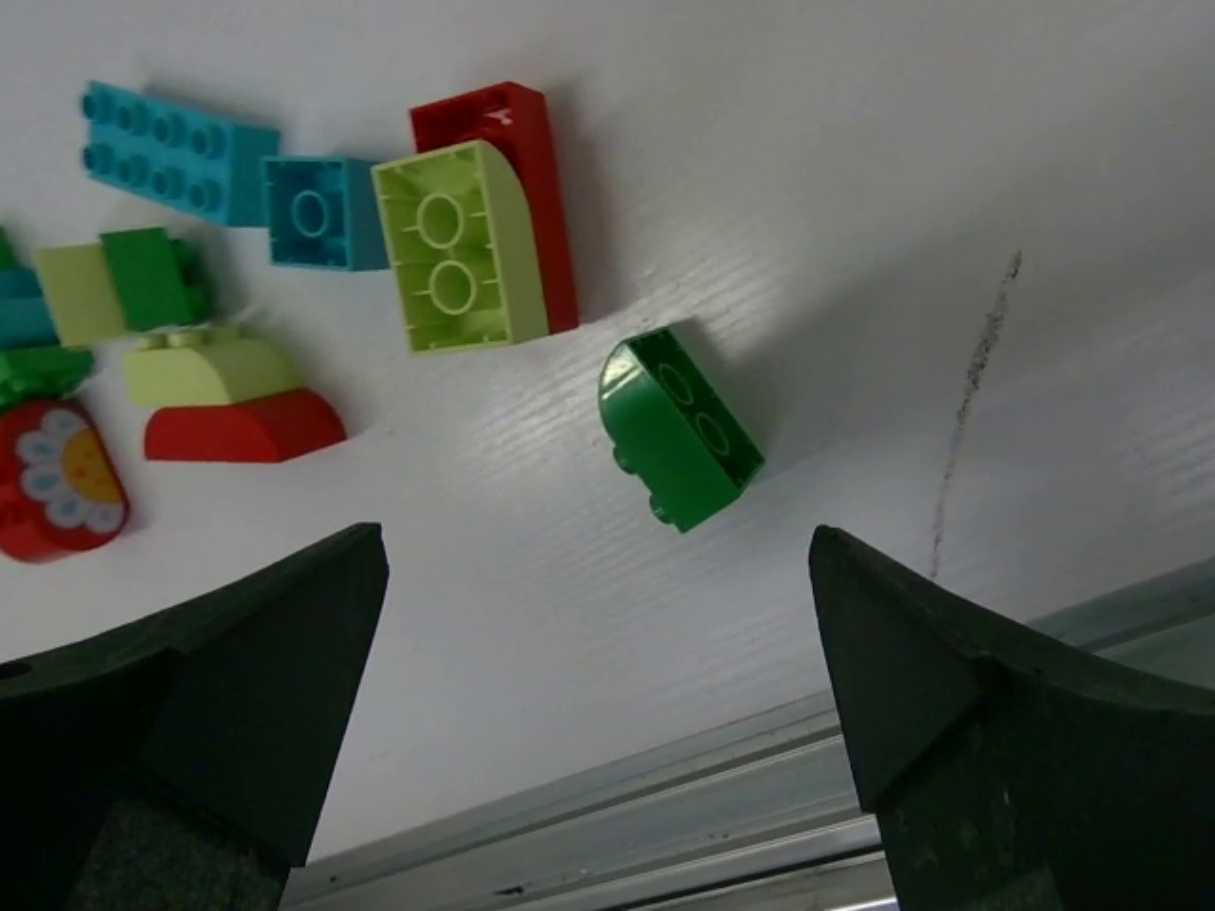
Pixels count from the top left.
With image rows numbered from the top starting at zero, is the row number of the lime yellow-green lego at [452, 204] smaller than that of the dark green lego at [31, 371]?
yes

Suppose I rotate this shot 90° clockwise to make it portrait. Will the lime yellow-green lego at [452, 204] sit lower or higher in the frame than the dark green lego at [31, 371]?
lower

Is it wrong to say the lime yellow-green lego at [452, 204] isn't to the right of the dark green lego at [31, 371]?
yes

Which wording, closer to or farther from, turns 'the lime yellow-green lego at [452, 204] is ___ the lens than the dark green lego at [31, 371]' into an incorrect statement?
farther from

